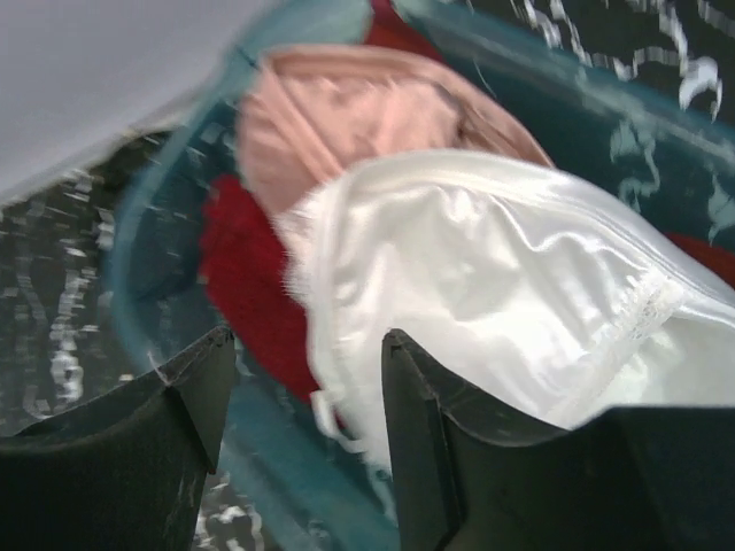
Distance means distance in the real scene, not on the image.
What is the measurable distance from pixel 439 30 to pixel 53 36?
0.269 m

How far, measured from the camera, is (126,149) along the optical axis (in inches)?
16.18

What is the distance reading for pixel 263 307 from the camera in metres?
0.305

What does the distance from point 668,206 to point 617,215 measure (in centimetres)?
10.2

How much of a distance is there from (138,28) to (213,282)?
19.4cm

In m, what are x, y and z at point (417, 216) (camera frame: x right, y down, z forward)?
(0.021, -0.026, 0.222)

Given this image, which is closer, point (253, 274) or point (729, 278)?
point (729, 278)

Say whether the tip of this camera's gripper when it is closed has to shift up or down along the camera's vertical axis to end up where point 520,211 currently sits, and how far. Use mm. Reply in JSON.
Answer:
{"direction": "up", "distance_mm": 45}

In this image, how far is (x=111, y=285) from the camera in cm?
28.3

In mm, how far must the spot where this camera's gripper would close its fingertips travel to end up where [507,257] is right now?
103

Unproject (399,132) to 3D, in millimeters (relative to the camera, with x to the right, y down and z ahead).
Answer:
(16, -75, 264)

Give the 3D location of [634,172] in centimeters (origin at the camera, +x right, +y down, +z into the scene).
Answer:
(14.7, -5.7, 28.7)

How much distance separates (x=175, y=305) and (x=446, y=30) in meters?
0.262

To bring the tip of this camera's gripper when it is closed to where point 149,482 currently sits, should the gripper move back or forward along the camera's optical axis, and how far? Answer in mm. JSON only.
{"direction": "back", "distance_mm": 73}

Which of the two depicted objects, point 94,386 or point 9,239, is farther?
point 9,239

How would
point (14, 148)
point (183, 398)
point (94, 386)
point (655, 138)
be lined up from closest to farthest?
point (183, 398)
point (655, 138)
point (94, 386)
point (14, 148)

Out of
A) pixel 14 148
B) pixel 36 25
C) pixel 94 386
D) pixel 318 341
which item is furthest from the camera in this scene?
pixel 14 148

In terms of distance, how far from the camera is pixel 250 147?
0.259m

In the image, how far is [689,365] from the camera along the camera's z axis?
7.47 inches

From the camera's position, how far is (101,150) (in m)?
0.426

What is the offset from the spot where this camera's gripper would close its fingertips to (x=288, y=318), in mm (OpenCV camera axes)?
(-29, 7, 153)

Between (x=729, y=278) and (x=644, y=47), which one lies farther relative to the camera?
(x=644, y=47)

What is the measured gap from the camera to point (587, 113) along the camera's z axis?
0.300m

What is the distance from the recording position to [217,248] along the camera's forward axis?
31.2 centimetres

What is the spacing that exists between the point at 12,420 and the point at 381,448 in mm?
359

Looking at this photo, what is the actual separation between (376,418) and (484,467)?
175mm

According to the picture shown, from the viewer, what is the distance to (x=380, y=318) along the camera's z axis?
0.224 meters
